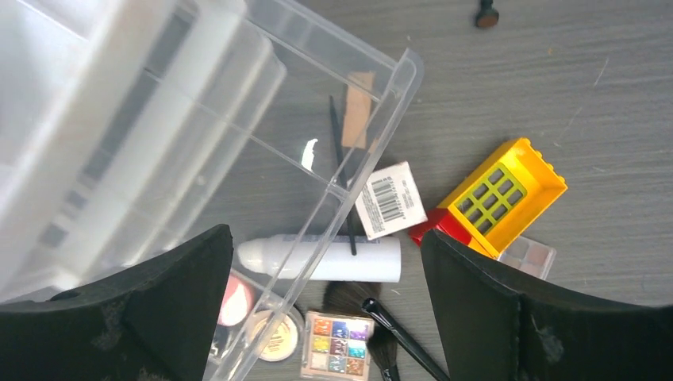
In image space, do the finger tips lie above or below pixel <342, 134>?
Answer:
In the camera image, the finger tips are below pixel <342, 134>.
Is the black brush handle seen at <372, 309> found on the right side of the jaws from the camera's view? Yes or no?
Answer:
yes
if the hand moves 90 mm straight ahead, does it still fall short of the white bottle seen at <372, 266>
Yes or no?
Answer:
no
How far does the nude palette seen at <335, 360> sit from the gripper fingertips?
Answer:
That's about 261 mm.
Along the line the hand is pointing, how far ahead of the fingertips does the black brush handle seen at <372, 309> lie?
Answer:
About 53 mm, forward only.
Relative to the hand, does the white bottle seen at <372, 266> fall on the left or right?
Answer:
Right, I think.
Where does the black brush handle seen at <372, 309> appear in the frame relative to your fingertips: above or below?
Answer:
In the frame, the black brush handle seen at <372, 309> is below the fingertips.
